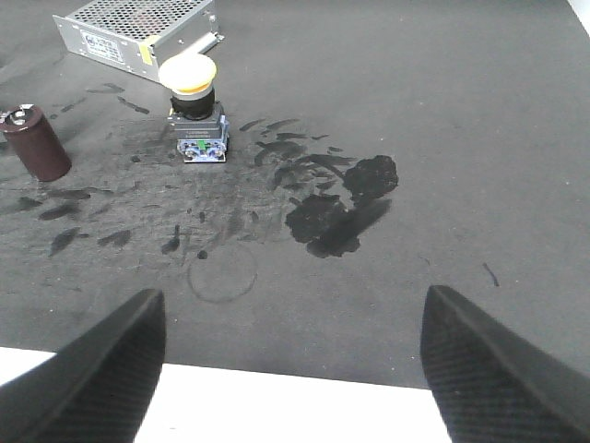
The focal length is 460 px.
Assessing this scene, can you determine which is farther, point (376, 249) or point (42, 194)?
point (42, 194)

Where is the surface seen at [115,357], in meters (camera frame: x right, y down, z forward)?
(-0.034, 0.029, 0.089)

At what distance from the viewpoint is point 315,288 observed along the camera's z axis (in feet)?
0.93

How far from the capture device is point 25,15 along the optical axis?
533 millimetres

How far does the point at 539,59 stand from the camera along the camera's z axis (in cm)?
43.9

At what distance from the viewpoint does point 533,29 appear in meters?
0.47

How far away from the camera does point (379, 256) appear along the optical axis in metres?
0.30

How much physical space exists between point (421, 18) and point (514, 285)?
0.33 m

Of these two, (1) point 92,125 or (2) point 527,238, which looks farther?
(1) point 92,125

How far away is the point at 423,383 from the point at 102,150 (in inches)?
11.54

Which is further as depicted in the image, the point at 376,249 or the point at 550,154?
the point at 550,154

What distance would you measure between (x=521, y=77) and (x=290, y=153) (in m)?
0.23

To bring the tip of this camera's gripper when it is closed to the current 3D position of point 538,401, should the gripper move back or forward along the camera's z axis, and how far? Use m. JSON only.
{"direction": "back", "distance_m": 0.050}

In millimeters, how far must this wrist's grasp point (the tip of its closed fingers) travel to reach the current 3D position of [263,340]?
150

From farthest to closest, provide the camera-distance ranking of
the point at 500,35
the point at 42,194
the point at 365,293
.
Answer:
the point at 500,35
the point at 42,194
the point at 365,293

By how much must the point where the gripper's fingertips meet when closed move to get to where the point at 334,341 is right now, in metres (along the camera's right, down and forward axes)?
(0.022, 0.046, 0.140)

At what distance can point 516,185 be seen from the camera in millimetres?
334

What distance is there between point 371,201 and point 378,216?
1.4cm

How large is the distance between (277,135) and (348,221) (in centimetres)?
10.7

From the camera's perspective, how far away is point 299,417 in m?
0.21

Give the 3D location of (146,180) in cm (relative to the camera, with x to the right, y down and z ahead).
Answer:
(-11.3, -2.0, 34.9)

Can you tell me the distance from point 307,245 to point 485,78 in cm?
24.8

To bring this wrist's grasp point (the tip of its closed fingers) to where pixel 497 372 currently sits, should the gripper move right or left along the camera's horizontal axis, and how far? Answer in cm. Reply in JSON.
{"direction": "right", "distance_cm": 3.6}

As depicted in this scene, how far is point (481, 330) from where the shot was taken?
94 millimetres

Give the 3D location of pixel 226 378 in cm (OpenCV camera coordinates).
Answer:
(-3.4, 8.4, 22.5)

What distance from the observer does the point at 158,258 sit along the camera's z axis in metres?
0.30

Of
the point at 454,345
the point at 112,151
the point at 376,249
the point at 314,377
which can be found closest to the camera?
the point at 454,345
